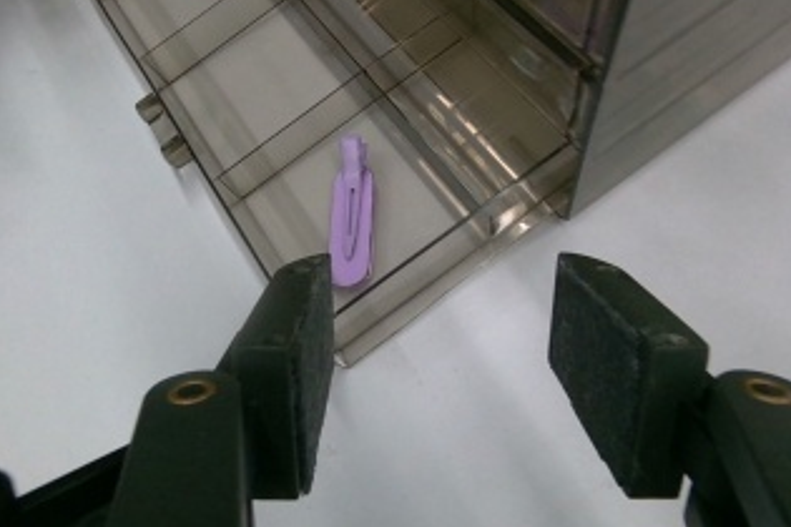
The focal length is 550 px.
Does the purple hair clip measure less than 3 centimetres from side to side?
Yep.
